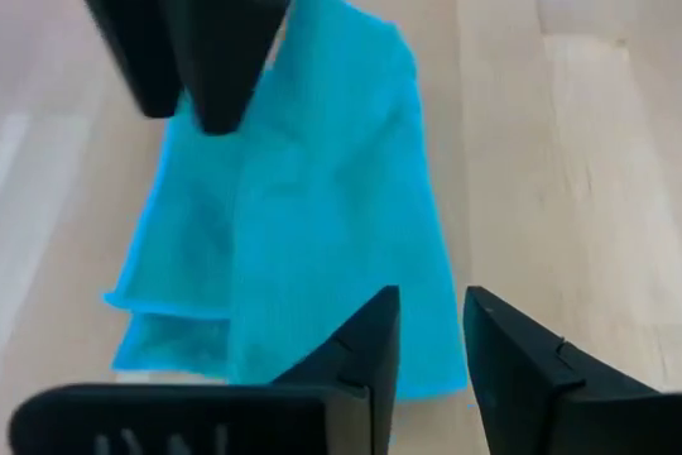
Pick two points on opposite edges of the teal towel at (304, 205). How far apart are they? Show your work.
True span ≈ 12.8 cm
Edges: (141, 224), (431, 191)
Apparent span = sqrt((431 - 141)^2 + (224 - 191)^2) = 292 px
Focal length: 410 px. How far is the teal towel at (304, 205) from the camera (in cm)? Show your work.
Distance from the camera = focal length * true span / apparent span = 410 * 12.8 / 292 = 18.0 cm
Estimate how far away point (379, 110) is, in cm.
19.8
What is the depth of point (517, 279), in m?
0.175
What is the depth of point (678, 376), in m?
0.160
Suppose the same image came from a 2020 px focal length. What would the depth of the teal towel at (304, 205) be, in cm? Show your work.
Distance from the camera = focal length * true span / apparent span = 2020 * 12.8 / 292 = 88.5 cm
